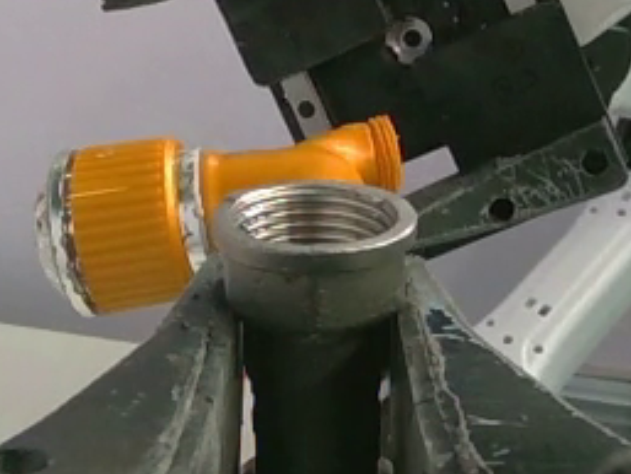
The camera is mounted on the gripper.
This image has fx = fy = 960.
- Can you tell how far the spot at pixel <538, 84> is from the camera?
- It's roughly 293 millimeters from the lens.
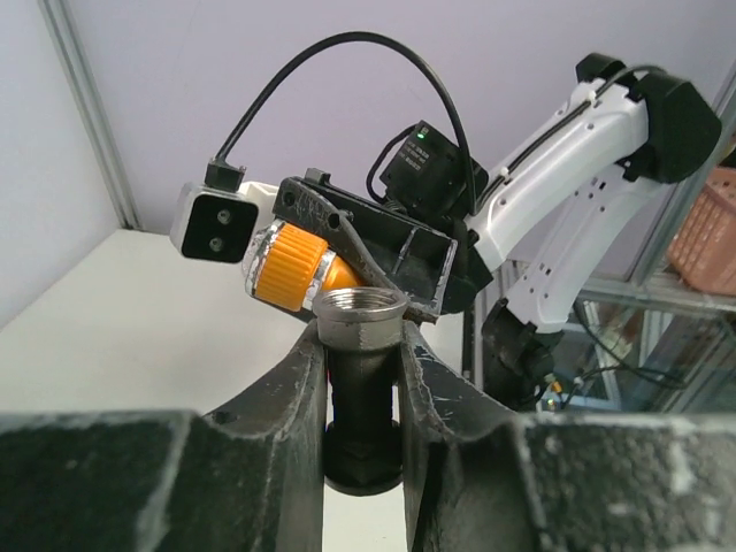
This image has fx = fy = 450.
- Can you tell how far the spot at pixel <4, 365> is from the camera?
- It's roughly 633 millimeters from the lens.
